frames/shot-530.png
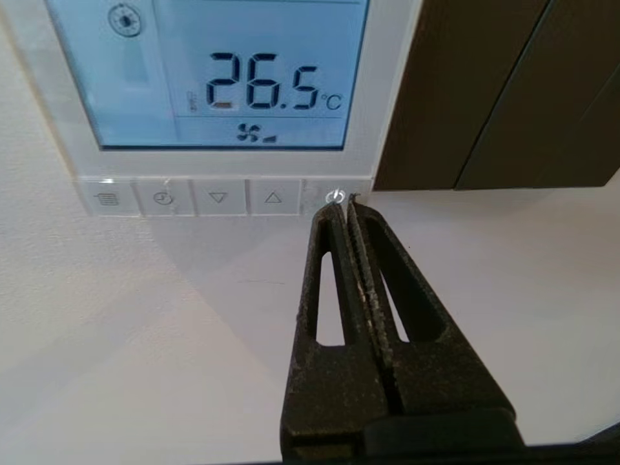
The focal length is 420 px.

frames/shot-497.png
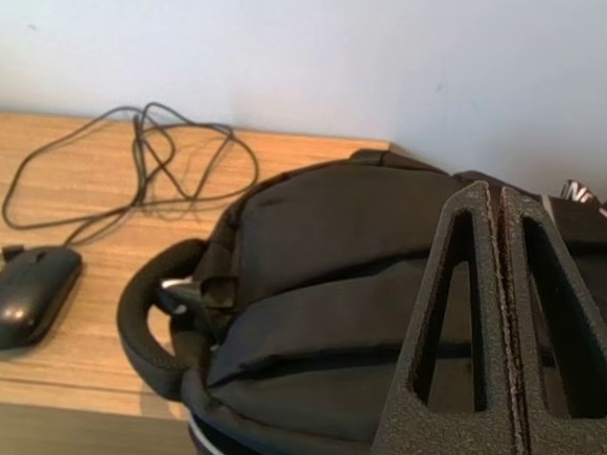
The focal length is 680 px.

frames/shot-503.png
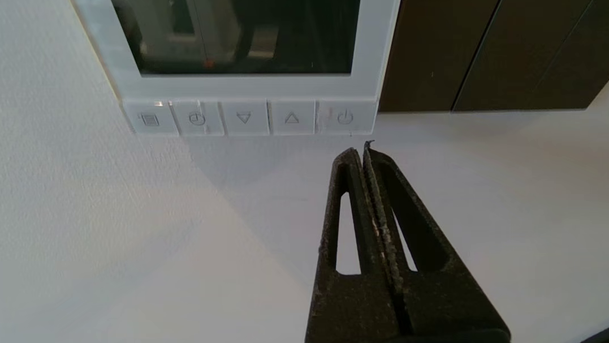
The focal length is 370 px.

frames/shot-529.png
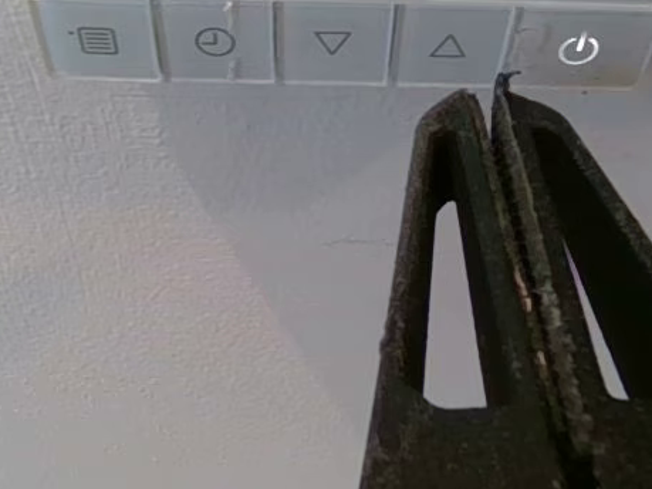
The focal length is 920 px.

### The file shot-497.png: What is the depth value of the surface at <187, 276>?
58.8 centimeters.

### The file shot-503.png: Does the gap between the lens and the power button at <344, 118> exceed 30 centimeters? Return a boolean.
False

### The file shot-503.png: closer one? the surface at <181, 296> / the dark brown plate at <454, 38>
The dark brown plate at <454, 38>.

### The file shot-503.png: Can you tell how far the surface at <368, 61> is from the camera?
11.4 centimeters.

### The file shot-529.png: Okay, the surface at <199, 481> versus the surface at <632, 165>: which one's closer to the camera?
The surface at <632, 165>.

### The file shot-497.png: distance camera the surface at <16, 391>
64.8 centimeters.

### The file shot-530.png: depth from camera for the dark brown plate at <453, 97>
11.5 centimeters.

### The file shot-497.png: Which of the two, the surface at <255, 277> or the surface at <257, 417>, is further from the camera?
The surface at <255, 277>.

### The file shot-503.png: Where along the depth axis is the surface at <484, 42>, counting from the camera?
12.1 centimeters.

